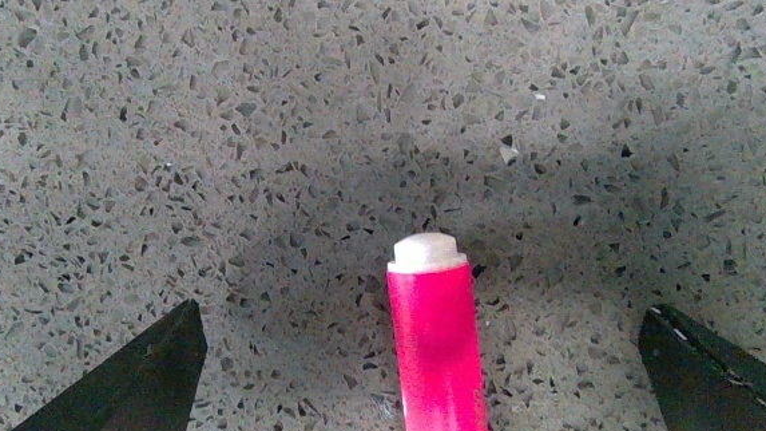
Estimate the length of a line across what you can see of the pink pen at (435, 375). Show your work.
Actual span ≈ 1.5 cm
Edge pixels: (400, 379), (481, 370)
Span in the image = √((481 - 400)² + (379 - 370)²) = 81 px
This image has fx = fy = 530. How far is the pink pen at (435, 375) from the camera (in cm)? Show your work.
Distance = focal length × actual span / span in the image = 530 × 1.5 / 81 = 9.8 cm
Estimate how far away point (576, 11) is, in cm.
10.4
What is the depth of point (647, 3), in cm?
10.3
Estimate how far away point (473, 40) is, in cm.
10.6
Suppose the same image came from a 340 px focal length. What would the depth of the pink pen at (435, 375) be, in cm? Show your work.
Distance = focal length × actual span / span in the image = 340 × 1.5 / 81 = 6.3 cm
